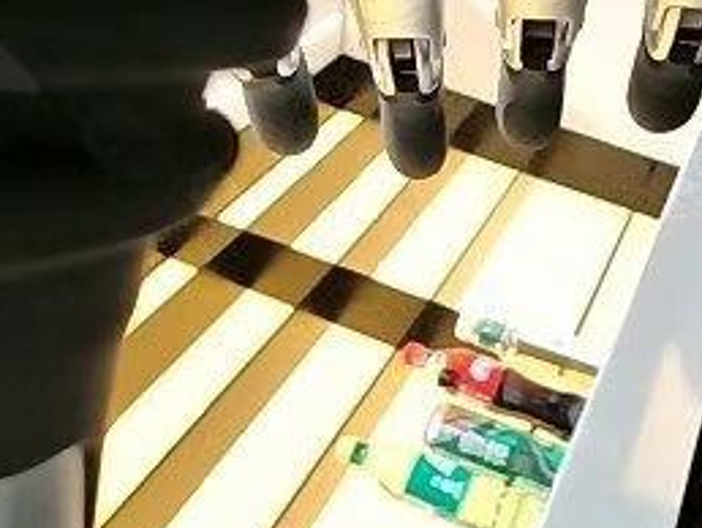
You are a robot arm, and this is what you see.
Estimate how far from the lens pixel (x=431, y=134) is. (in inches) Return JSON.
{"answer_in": 7.5}
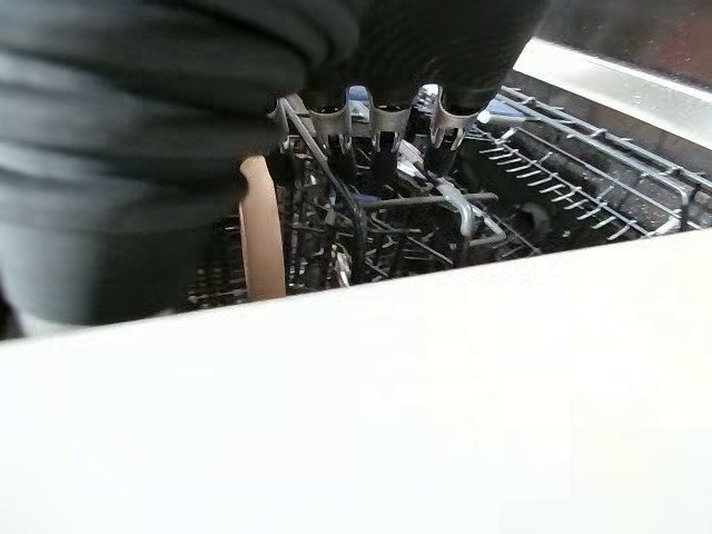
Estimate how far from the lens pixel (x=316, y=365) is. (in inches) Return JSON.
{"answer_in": 2.4}
